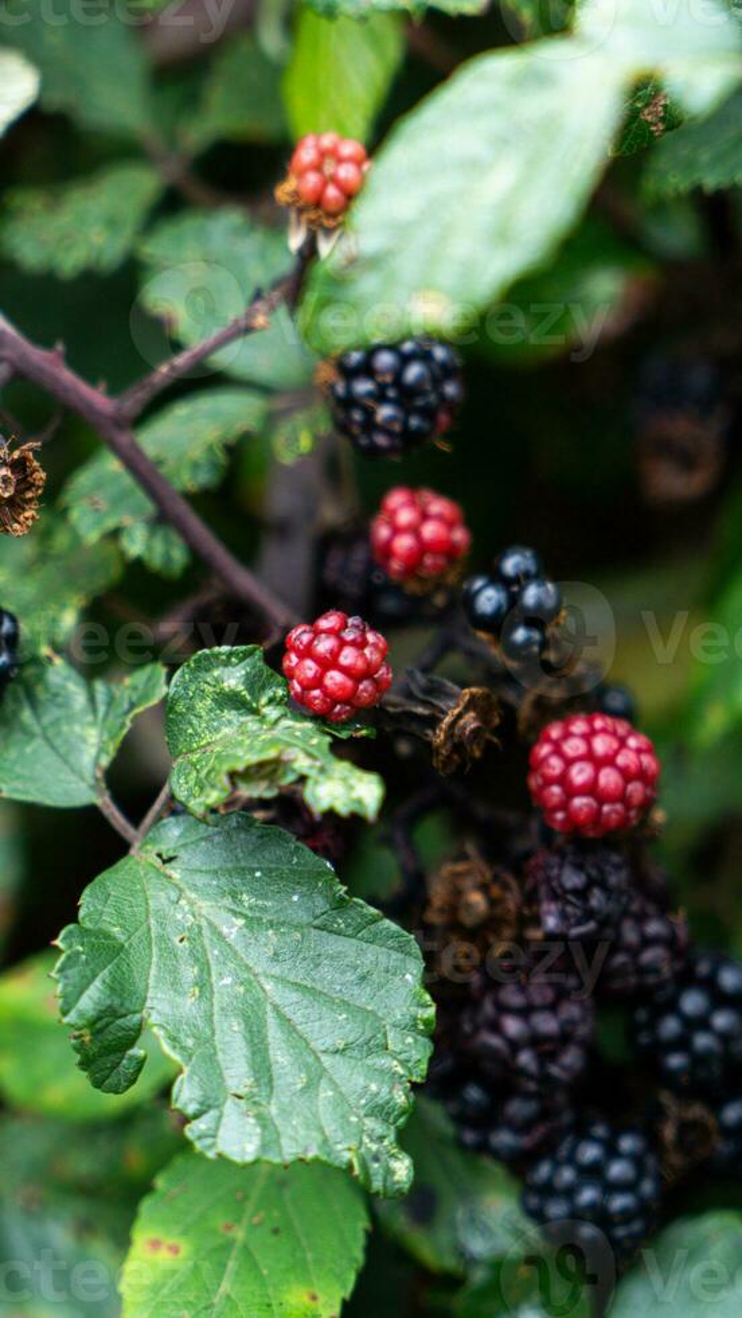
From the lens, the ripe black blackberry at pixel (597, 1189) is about 24.5 centimeters away.
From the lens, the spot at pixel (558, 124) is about 19.6 centimeters away.
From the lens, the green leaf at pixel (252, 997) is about 21.8 centimeters away.
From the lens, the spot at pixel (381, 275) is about 19.9 centimeters away.
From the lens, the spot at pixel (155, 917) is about 22.2 centimeters away.
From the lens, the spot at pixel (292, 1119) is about 21.1 centimeters away.
